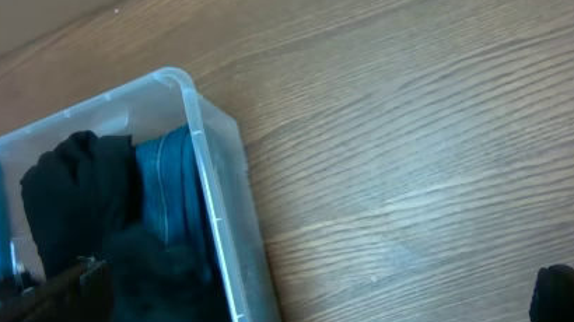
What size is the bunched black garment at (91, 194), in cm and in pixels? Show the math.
True span: about 12.5 cm
Endpoints: (27, 217), (139, 178)
Span in pixels = sqrt((139 - 27)^2 + (217 - 178)^2) = 119 px
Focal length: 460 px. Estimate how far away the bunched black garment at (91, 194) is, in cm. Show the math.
Distance from the camera = focal length * true span / span in pixels = 460 * 12.5 / 119 = 48.3 cm
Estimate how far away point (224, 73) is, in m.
0.57
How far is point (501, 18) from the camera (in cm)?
48.9
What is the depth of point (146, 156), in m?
0.48
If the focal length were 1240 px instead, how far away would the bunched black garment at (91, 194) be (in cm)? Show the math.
Distance from the camera = focal length * true span / span in pixels = 1240 * 12.5 / 119 = 130.3 cm
